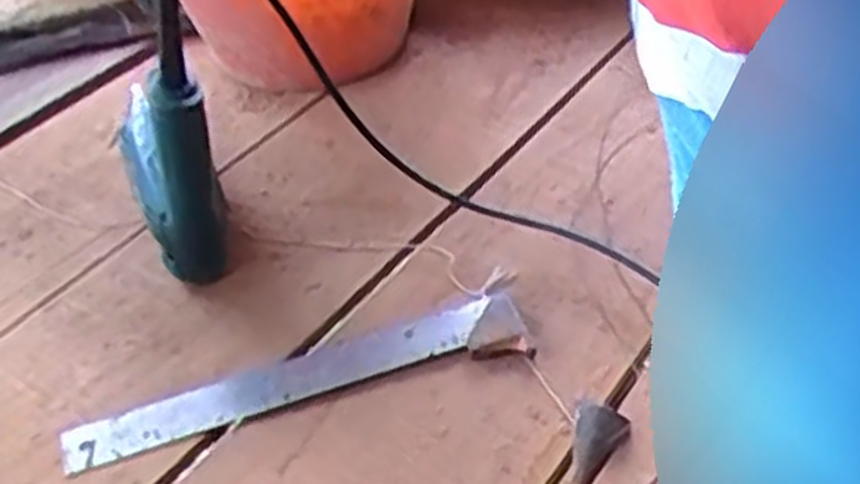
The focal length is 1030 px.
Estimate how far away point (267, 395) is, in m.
0.663
